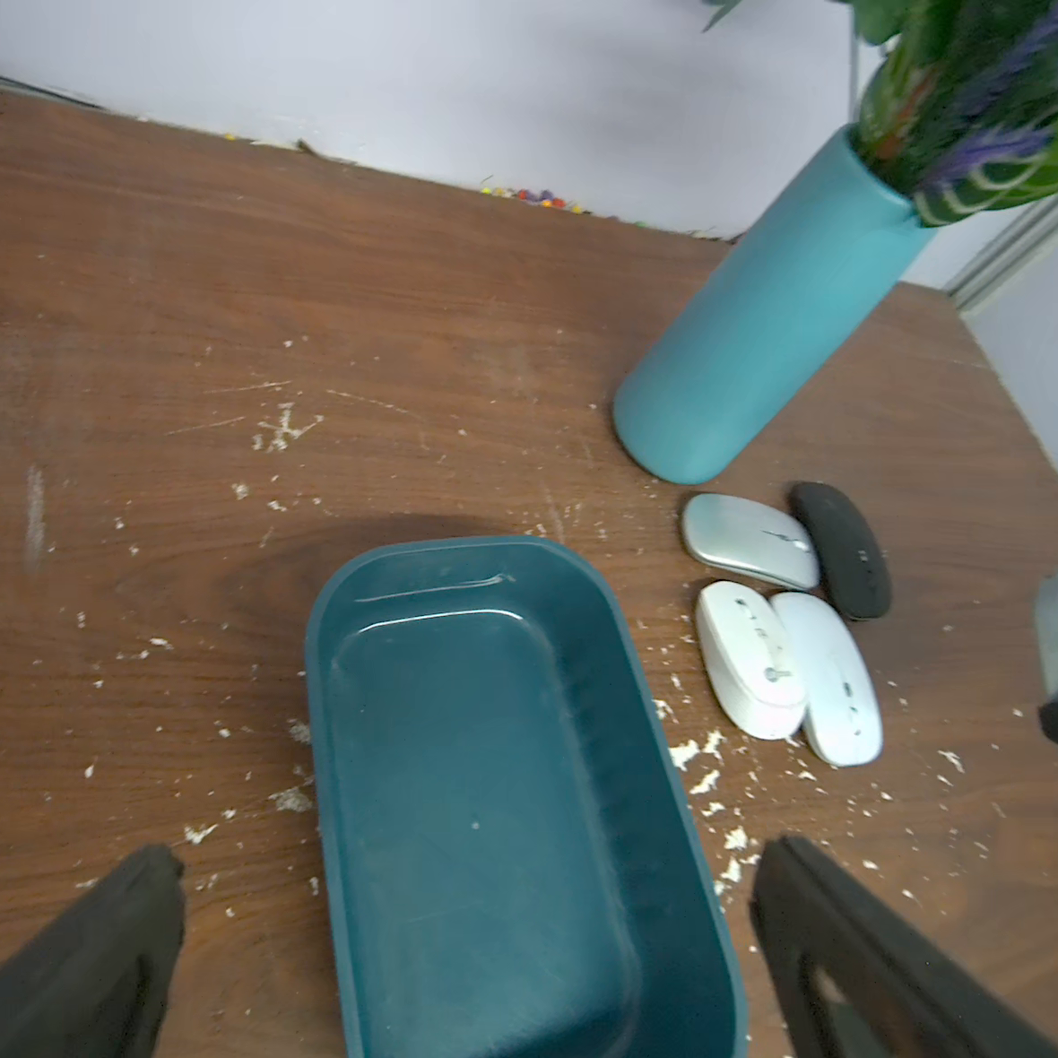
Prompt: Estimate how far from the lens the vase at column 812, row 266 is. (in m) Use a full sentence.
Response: The distance from the camera to the vase at column 812, row 266 is 0.316 m.

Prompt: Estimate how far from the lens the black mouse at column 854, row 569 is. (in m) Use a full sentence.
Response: The distance from the camera to the black mouse at column 854, row 569 is 0.445 m.

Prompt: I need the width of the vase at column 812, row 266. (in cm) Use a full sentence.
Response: The vase at column 812, row 266 is approximately 8.0 cm in width.

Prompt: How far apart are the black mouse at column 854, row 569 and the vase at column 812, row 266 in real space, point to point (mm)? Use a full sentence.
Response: From the black mouse at column 854, row 569 to the vase at column 812, row 266 it is 229 mm.

